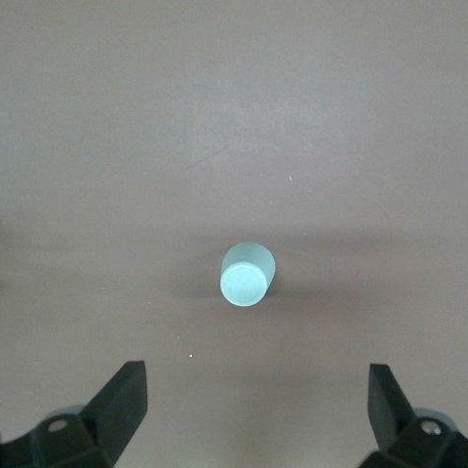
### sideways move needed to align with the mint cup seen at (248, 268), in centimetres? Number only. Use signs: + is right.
-3.1

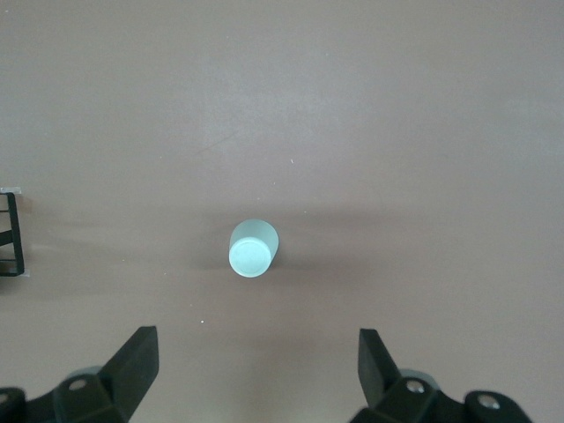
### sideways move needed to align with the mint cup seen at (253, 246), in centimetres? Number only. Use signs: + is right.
-2.7

